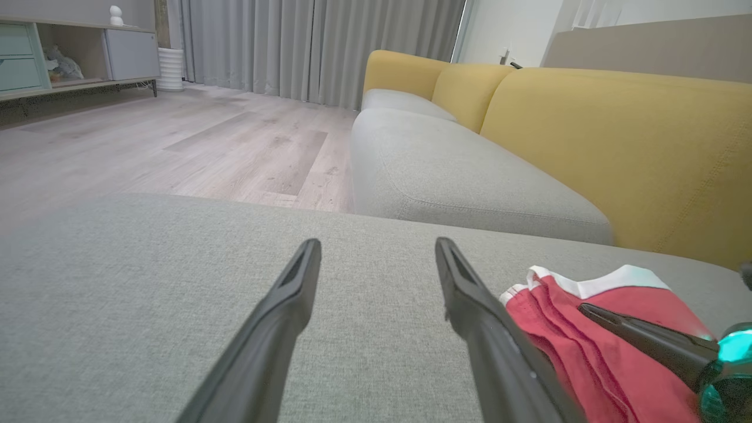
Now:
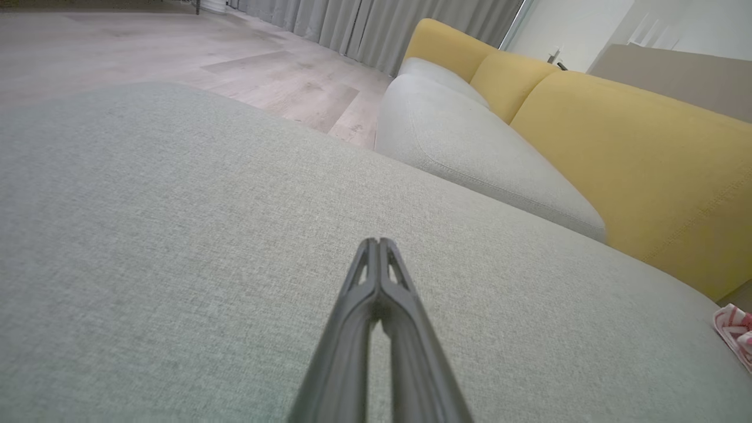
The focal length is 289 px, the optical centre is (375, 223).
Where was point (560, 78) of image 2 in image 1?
[517, 77]
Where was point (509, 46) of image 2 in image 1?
[460, 57]
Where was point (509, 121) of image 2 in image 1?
[478, 130]
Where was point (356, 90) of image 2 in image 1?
[324, 133]
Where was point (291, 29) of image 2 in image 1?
[250, 89]
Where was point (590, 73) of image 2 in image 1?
[544, 65]
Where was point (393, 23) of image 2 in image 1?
[346, 62]
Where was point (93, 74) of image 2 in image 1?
[53, 183]
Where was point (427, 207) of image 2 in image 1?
[414, 282]
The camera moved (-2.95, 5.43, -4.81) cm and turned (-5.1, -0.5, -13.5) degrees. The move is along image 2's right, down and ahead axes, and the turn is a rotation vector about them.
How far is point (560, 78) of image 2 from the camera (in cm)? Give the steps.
Match in image 1: (517, 77)
Lens distortion: small
Without the rotation = (517, 77) rotated by (5.1, 0.5, 13.5) degrees = (562, 83)
Shift in y = 83 - 78 = 5 px, too small to triangulate
Depth by eye: about 128.4 cm
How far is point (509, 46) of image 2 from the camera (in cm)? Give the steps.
Match in image 1: (460, 57)
Lens distortion: small
Without the rotation = (460, 57) rotated by (5.1, 0.5, 13.5) degrees = (509, 47)
Shift in y = 47 - 46 = 1 px, too small to triangulate
Depth by eye: about 280.9 cm
